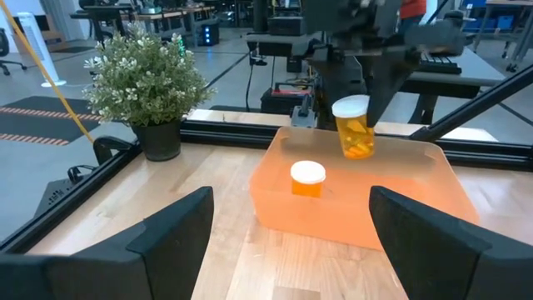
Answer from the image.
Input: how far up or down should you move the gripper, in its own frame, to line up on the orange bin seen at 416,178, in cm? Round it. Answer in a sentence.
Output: The up/down offset of the orange bin seen at 416,178 from the tool axis, in the gripper frame, is 13 cm down.
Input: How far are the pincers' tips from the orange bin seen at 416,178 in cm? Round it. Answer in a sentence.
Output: The distance from the fingertips to the orange bin seen at 416,178 is 39 cm.
